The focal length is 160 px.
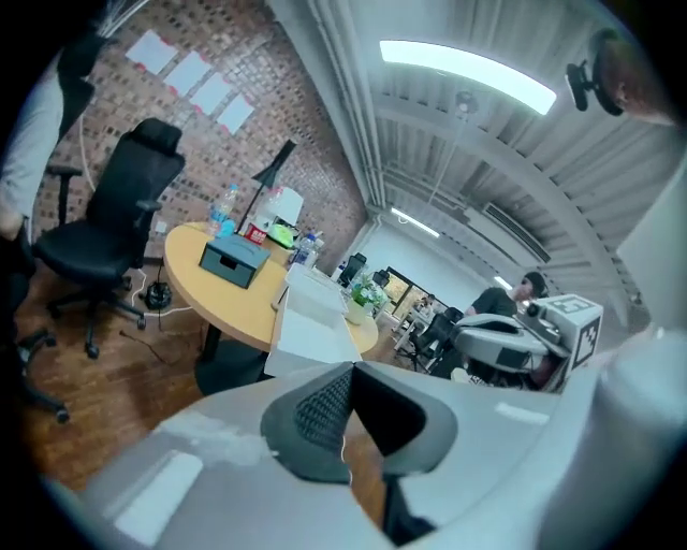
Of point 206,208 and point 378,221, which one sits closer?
point 206,208

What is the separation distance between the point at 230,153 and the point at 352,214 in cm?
289.3

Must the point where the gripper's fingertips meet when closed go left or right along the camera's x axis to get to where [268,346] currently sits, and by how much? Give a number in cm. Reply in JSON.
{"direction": "left", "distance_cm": 16.1}

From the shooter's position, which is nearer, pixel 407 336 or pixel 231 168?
pixel 231 168

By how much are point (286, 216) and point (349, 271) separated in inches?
116.41

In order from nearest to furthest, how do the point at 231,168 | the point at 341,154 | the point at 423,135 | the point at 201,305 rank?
1. the point at 201,305
2. the point at 231,168
3. the point at 423,135
4. the point at 341,154

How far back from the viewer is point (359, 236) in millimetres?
4410

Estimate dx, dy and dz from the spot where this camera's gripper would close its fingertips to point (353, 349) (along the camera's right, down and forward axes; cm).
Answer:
(0.9, 10.7, 23.1)

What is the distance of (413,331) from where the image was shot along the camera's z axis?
9.241 feet

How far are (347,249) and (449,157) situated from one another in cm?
340.9

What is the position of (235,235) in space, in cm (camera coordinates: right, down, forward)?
(-40.7, -15.3, 52.1)

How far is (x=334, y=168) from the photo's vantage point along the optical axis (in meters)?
2.25

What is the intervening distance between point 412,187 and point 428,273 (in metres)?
2.14

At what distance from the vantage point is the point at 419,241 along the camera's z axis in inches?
151.35

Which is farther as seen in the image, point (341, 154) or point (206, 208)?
point (341, 154)

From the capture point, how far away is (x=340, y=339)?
1.306 ft

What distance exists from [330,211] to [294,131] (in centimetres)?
155.8

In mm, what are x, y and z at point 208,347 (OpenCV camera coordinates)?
(-814, 418, 747)

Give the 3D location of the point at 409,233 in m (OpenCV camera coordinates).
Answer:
(1.587, -1.091, 3.823)

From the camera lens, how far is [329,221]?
10.019 ft

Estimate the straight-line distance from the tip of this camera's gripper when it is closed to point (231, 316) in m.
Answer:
0.30

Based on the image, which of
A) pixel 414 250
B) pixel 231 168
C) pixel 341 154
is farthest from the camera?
pixel 414 250

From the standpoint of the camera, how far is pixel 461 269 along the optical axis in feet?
11.64

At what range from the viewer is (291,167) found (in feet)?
5.52

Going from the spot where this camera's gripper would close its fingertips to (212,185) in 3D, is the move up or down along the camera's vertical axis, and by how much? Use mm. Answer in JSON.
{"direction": "up", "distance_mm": 895}

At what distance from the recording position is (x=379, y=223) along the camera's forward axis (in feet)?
13.42

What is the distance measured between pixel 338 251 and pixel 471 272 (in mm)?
3435
